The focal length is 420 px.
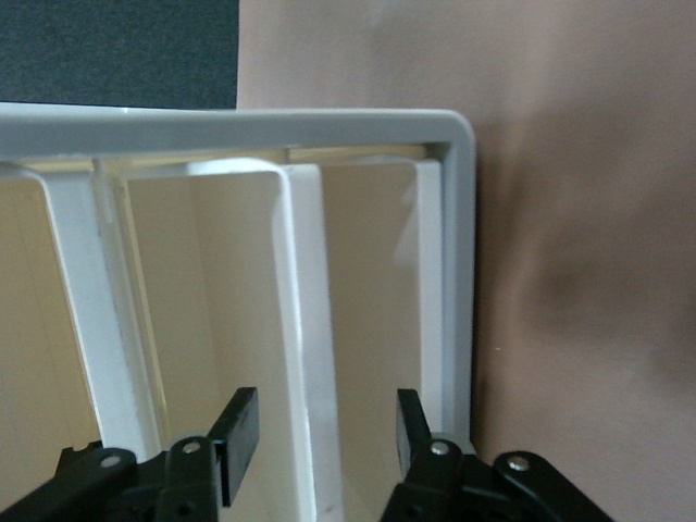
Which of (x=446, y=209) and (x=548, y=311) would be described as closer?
(x=548, y=311)

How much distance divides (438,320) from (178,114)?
0.14 metres

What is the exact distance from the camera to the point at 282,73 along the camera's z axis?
0.41m

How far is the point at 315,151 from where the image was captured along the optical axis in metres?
0.16

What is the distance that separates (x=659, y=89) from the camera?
0.412ft

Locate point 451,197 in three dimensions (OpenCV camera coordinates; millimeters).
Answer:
(45, -31, 189)

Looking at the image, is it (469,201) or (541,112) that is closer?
(541,112)

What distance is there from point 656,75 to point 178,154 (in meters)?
0.15

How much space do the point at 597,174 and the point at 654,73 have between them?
0.108 ft

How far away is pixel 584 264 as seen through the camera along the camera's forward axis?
15.3 centimetres

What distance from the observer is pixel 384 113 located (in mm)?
163

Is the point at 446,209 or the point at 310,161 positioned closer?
the point at 310,161

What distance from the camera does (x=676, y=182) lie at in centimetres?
12.4

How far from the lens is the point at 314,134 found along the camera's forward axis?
0.15 m

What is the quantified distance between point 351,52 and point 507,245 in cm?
18.2

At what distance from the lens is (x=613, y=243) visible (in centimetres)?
14.3

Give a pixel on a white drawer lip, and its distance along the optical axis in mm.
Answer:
(306, 326), 158 mm

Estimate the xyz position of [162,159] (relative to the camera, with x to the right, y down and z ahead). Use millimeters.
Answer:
(-63, -36, 141)
